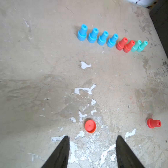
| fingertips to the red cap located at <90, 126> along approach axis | 10 centimetres |
